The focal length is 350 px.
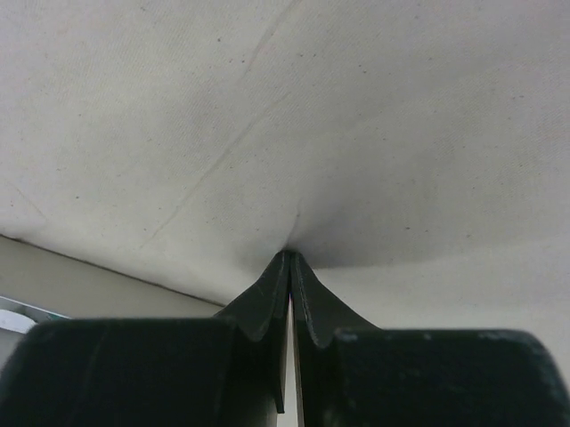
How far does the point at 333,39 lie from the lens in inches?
3.69

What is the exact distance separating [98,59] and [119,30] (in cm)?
1.3

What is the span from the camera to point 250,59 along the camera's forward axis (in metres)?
0.099

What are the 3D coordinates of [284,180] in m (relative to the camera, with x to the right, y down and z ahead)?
(-0.003, -0.014, 0.122)

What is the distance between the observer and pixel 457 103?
0.098m

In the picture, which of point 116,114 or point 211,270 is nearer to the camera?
point 116,114

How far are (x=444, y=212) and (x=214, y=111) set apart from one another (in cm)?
8.4

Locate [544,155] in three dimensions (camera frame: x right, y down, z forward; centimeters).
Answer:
(7.5, -1.9, 10.3)

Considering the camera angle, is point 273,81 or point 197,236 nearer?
point 273,81

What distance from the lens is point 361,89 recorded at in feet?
0.328

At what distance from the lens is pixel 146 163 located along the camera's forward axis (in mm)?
127

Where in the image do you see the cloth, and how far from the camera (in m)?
(312, 107), 0.105 m

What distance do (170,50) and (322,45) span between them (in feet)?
0.146

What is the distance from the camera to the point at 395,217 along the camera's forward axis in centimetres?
12.4

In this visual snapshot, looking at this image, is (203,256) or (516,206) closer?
(516,206)

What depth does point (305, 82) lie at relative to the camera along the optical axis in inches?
3.97

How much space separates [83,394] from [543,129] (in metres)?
0.120

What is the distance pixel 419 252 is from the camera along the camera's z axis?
132 millimetres
